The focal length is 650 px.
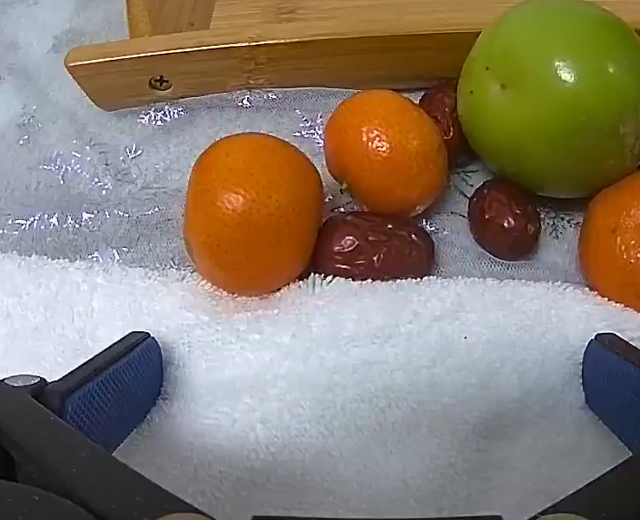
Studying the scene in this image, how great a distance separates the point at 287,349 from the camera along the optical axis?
0.15 metres

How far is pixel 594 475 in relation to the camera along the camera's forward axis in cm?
13.0

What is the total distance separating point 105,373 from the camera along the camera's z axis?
119mm

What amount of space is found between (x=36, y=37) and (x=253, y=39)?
0.13 metres

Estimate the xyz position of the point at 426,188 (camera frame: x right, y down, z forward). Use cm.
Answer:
(2.9, -1.9, 17.3)

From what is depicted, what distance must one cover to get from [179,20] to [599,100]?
152mm

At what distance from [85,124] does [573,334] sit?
175mm

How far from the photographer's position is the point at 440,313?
15.5cm

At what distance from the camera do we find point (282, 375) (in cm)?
14.8

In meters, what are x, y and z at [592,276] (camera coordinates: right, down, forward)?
(0.072, 0.005, 0.162)

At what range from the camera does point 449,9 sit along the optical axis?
0.761ft

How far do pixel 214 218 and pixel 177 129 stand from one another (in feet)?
0.22

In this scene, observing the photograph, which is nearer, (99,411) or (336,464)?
(99,411)

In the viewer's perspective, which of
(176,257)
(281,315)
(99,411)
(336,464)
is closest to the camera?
(99,411)

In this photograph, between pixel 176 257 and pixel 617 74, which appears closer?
pixel 617 74

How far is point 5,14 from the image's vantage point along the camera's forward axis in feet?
0.94

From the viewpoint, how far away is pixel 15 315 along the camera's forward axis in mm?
166
